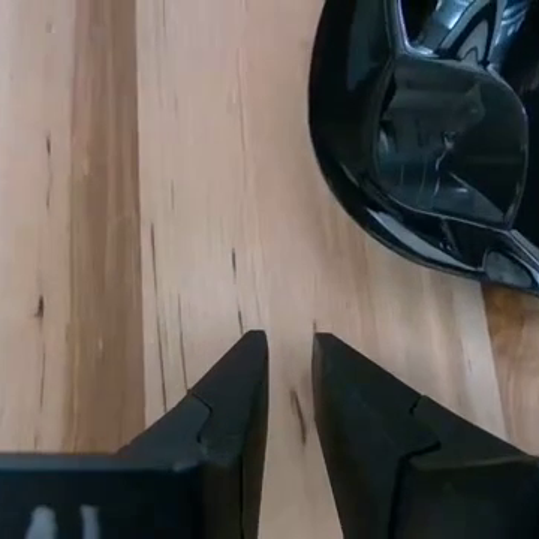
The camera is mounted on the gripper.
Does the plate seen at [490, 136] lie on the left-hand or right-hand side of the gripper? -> right
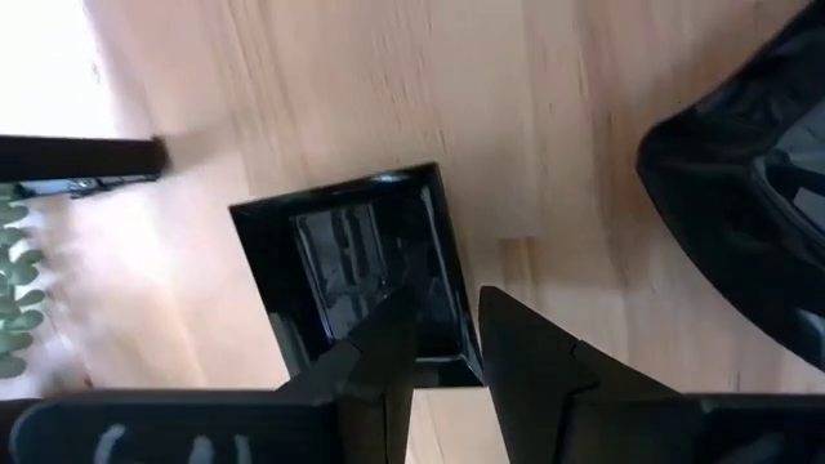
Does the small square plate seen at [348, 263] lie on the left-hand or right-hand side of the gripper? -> left
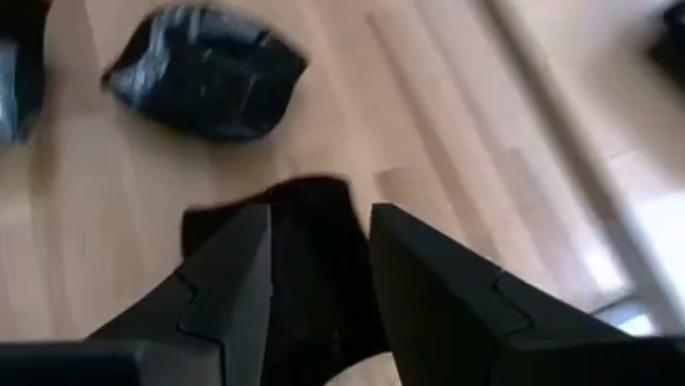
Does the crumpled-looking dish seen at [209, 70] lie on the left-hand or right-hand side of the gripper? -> left
